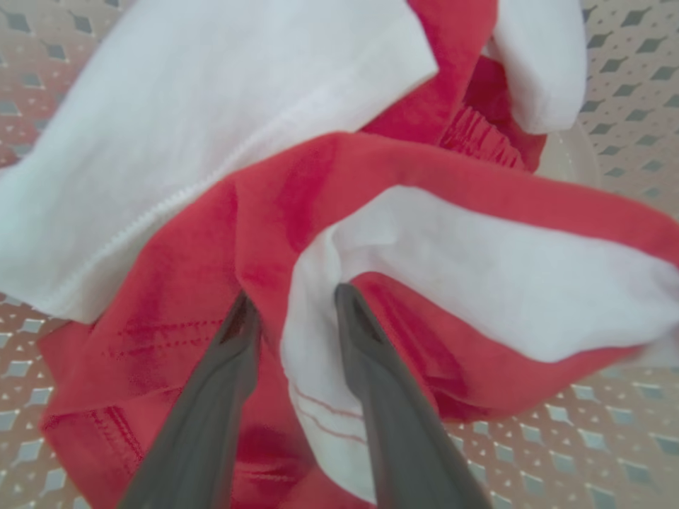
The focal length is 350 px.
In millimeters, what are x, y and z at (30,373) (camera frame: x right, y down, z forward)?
(-101, 40, 102)

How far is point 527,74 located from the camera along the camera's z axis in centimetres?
13.1

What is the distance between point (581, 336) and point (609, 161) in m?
0.12

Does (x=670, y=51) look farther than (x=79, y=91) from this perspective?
Yes

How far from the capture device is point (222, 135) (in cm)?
8.1

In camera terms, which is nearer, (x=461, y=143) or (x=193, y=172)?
(x=193, y=172)

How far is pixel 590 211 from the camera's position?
0.263 ft

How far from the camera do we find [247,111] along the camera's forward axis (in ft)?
0.27

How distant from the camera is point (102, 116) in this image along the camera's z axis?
6.6 cm

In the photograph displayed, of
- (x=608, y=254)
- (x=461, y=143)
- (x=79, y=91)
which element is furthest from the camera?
(x=461, y=143)

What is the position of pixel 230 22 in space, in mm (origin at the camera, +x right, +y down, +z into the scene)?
(-25, -53, 75)

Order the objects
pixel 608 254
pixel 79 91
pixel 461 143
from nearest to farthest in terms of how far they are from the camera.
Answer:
pixel 79 91 → pixel 608 254 → pixel 461 143

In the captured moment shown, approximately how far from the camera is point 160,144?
75 mm

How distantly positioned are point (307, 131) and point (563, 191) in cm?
6.0

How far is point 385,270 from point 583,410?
87mm

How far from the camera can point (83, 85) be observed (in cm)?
6.4

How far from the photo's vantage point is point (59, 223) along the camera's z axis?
71 mm

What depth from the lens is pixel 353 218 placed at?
0.292ft

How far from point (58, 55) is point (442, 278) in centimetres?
12.6

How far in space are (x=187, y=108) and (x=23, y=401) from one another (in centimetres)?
10.4

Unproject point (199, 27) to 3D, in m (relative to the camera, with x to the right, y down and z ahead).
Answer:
(-0.031, -0.051, 0.072)

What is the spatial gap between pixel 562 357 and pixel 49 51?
0.538ft

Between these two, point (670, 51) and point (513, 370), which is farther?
point (670, 51)
